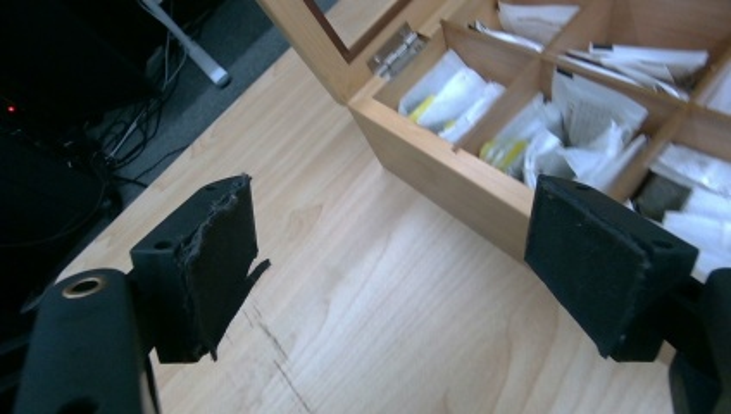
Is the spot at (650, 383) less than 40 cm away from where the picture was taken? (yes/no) Yes
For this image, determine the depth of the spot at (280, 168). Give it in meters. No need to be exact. Estimated at 0.33 m.
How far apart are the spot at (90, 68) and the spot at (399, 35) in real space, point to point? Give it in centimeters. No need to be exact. Around 160 cm.
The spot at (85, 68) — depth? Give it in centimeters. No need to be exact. Its depth is about 138 cm.
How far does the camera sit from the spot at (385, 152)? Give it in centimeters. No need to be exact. The depth is 26 cm.
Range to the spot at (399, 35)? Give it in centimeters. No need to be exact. Estimated at 24 cm.
